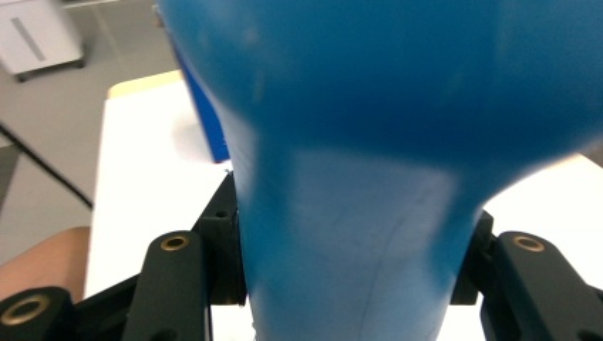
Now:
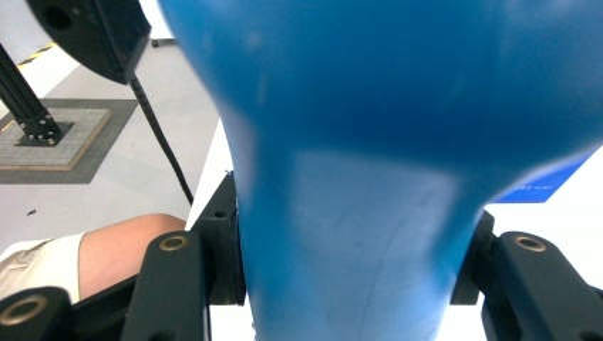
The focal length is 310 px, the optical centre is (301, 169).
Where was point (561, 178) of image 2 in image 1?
hidden
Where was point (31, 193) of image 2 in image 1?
out of view
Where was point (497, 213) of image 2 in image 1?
hidden
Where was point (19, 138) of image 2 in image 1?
out of view
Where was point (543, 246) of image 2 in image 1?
on the gripper
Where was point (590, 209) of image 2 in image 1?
hidden
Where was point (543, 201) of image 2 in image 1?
hidden
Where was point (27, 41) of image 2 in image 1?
out of view
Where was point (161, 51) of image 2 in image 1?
[32, 85]
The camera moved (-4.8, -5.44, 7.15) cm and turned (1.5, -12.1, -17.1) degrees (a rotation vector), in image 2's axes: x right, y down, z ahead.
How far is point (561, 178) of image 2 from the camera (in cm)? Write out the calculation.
Same point in image 1: hidden, so can't triangulate
Estimated depth ≈ 32.0 cm
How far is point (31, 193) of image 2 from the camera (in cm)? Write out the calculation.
Same point in image 1: out of view, so can't triangulate
Estimated depth ≈ 130.1 cm
